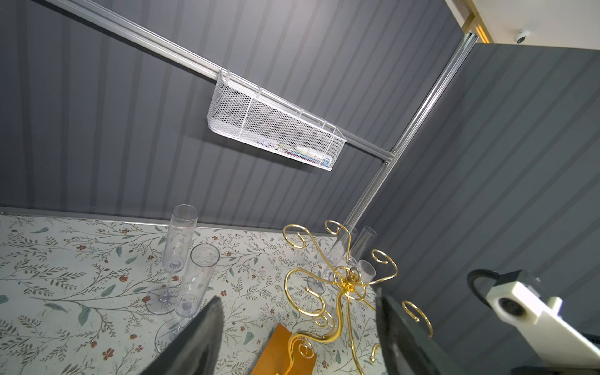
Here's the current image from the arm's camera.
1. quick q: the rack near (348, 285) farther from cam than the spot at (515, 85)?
no
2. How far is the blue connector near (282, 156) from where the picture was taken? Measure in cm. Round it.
not in the image
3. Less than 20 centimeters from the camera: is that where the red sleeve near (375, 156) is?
red sleeve not found
